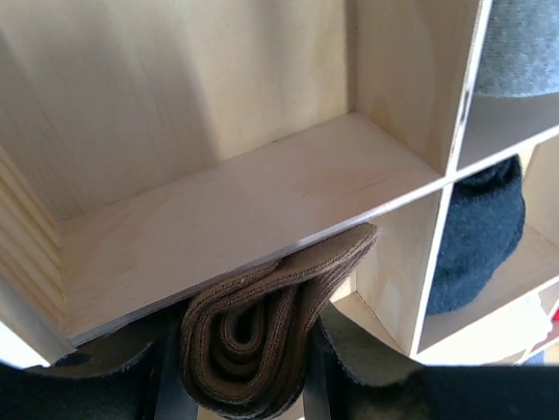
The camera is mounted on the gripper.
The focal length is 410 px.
Q: State the distance between the gripper fingertips and the springy brown roll at (251,336).
A: 4.1 cm
